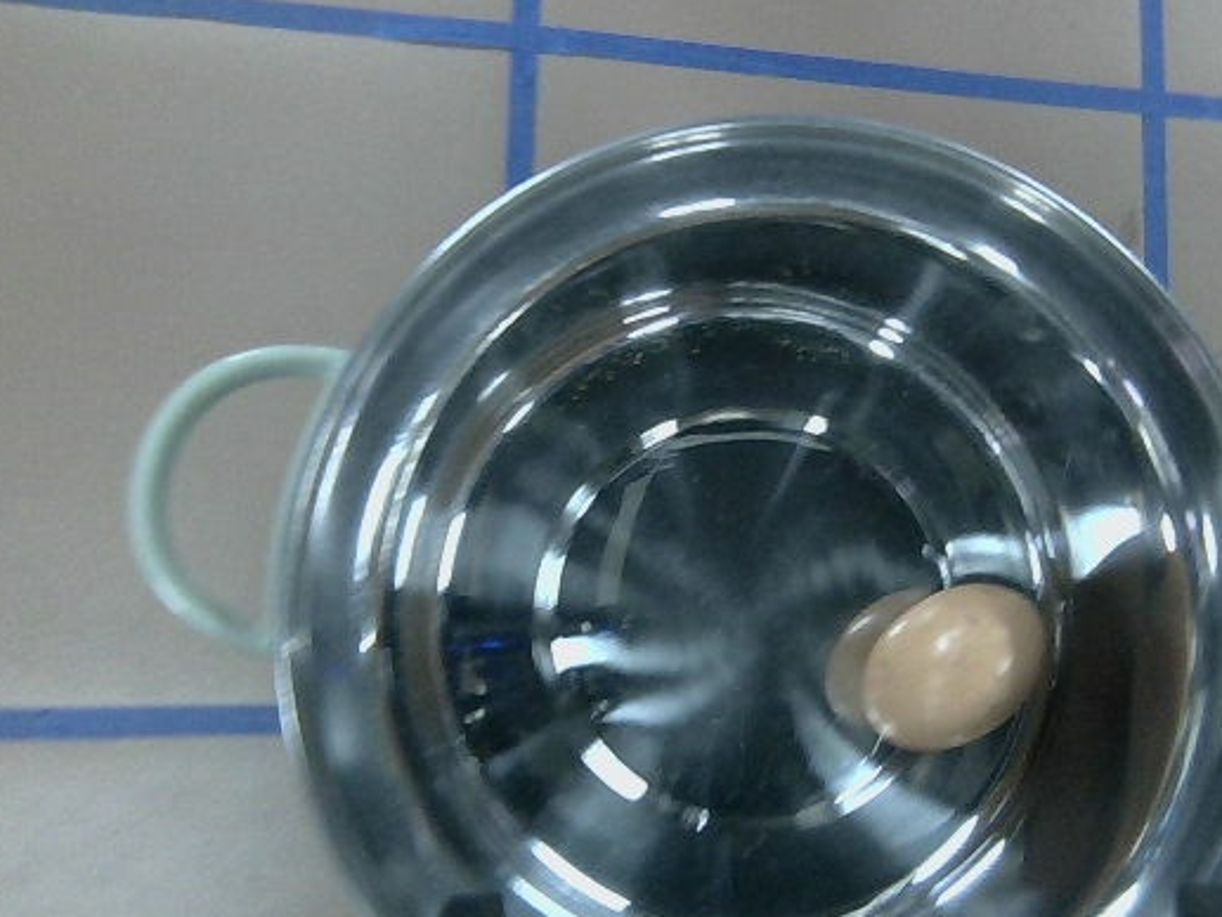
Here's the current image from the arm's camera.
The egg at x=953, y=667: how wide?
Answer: 4.3 cm
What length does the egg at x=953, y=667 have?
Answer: 6.0 cm
